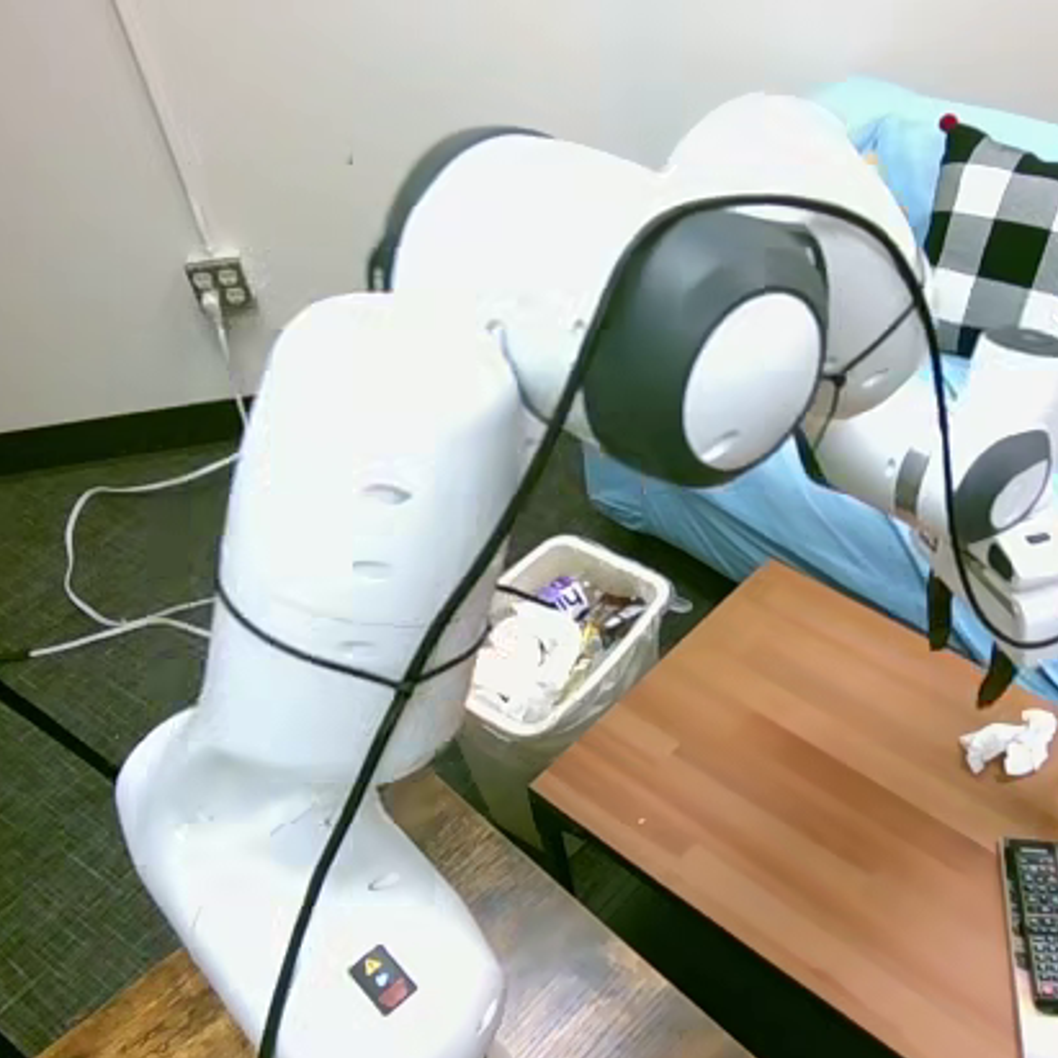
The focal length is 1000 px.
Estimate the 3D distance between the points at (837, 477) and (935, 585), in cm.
23.8
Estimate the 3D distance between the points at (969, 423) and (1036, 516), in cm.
13.6
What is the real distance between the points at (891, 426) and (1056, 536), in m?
0.178
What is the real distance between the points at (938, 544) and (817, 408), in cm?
39.7
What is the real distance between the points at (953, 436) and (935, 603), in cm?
29.2
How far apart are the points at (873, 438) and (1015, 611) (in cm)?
20.4
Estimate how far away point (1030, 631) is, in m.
0.797
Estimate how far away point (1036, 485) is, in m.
0.728
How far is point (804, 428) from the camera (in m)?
0.733
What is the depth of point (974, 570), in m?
0.867
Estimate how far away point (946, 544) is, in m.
0.902
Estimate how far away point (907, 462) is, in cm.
71.3
